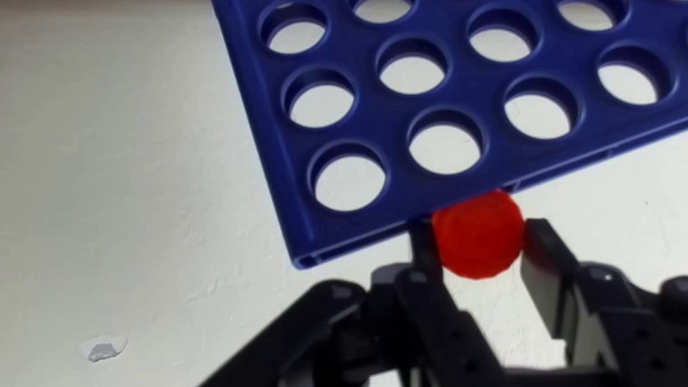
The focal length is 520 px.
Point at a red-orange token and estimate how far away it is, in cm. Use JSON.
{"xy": [478, 227], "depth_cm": 16.2}
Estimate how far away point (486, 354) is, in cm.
9.2
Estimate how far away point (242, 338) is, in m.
0.301
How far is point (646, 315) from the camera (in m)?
0.102
